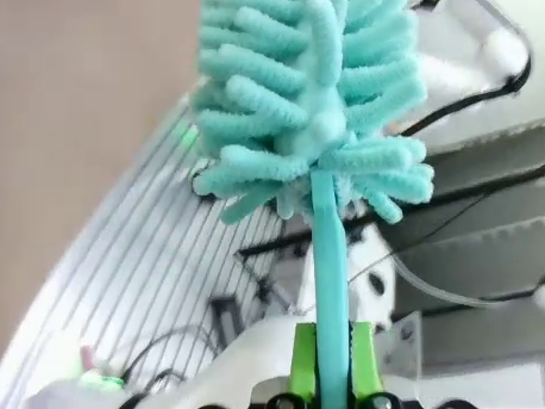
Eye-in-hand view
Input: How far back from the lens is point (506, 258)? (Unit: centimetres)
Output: Roughly 302.4 cm.
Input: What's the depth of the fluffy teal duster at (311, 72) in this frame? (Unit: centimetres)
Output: Roughly 12.7 cm.
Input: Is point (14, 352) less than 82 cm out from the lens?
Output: yes
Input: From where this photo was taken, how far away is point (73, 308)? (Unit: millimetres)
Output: Around 567 mm.
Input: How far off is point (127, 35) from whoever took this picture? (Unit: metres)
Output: About 0.612 m from the camera.
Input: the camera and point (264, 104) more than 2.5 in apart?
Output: yes
